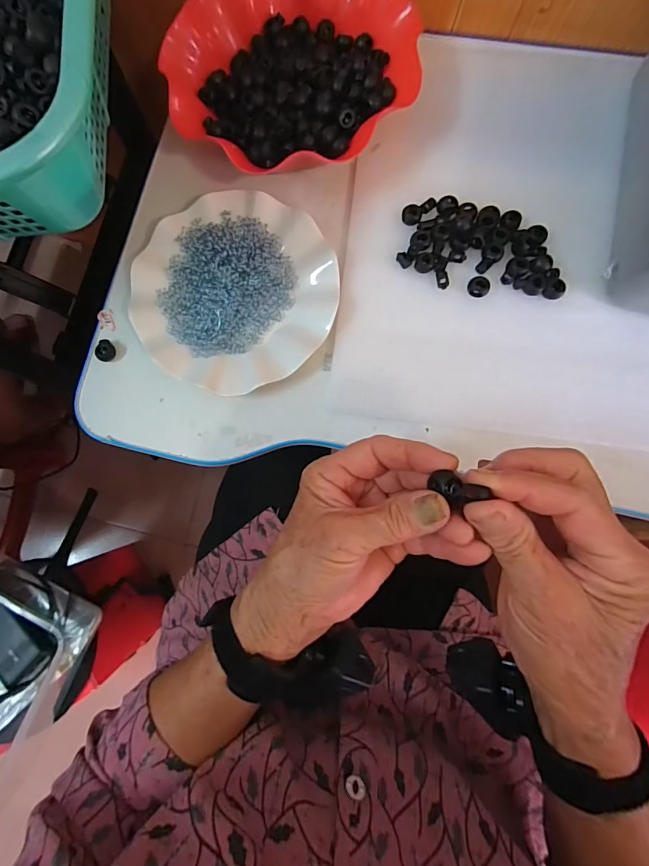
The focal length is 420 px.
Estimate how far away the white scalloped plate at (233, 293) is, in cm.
37.4
